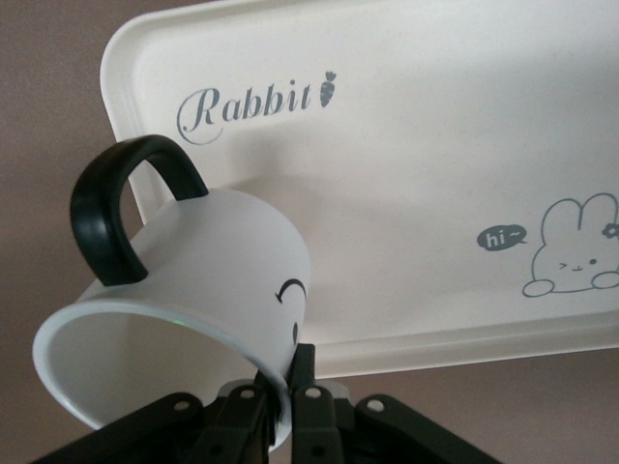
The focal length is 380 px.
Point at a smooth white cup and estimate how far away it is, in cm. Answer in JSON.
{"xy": [214, 316], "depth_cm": 11.2}
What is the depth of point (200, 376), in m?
0.18
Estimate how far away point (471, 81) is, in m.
0.19
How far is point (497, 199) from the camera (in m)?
0.21
